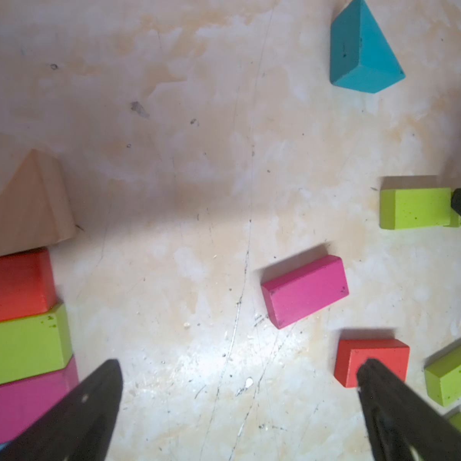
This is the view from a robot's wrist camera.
[request] is the magenta brick near [298, 293] down or up from the blue brick near [365, 66] in the frame
A. up B. down
[reply] B
[request] Left or right: in which direction does the blue brick near [365, 66] need to move to be horizontally centred, with the camera kept still?
A. left B. right
[reply] A
[request] Does the magenta brick near [298, 293] measure under 7 centimeters across?
A. Yes B. No
[reply] A
